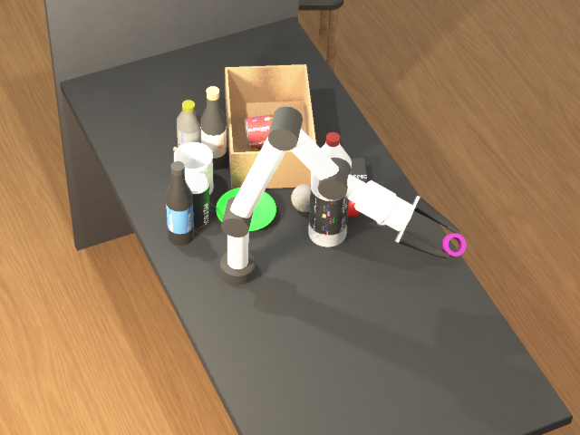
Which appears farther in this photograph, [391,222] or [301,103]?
[301,103]

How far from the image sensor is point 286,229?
11.552 ft

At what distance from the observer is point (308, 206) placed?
3518mm

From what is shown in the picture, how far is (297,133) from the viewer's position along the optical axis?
3053 mm

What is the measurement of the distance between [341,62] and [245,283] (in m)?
1.63

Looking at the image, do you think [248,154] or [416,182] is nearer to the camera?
[248,154]

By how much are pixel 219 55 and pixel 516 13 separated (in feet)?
4.93

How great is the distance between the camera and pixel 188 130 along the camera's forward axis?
357.5 centimetres

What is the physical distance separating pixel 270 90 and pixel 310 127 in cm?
21.0

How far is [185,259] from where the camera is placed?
3453mm

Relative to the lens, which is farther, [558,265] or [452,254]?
[558,265]

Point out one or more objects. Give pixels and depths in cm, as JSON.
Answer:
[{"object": "ball", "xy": [302, 198], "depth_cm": 351.2}]

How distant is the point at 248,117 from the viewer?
3.77 m

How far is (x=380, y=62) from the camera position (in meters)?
4.88

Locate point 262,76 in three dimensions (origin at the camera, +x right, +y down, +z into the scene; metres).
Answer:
(-0.068, -0.347, 3.740)

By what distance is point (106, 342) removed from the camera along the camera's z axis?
4101 millimetres

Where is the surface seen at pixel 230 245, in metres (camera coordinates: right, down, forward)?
(-0.131, 0.061, 3.340)

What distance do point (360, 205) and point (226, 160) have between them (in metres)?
0.57
